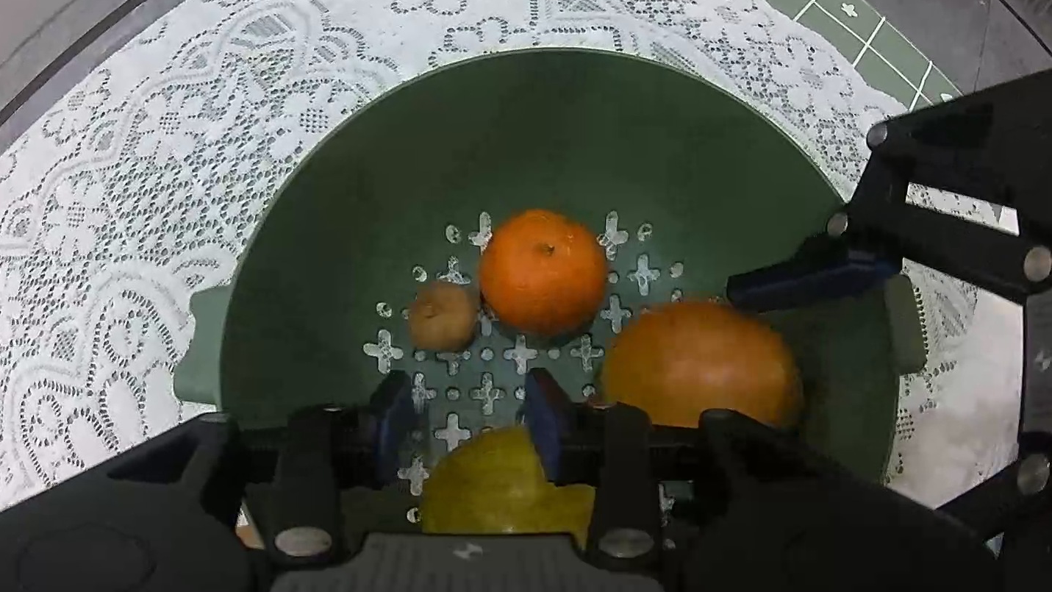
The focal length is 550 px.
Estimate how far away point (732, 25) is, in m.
0.29
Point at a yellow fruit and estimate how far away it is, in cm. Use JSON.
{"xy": [501, 484], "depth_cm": 14.1}
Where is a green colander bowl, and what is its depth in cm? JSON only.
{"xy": [537, 128], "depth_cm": 19.4}
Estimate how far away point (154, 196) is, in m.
0.25
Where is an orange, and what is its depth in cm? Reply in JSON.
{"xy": [543, 271], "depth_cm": 18.8}
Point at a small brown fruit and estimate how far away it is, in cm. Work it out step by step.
Position in the image: (442, 315)
Opposite edges: (406, 311), (478, 321)
Size in the image = √((478 − 406)² + (321 − 311)²) = 73 px
Real size ≈ 2.7 cm
Depth = focal length × real size ÷ size in the image = 550 × 2.7 ÷ 73 = 20.3 cm
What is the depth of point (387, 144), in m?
0.17
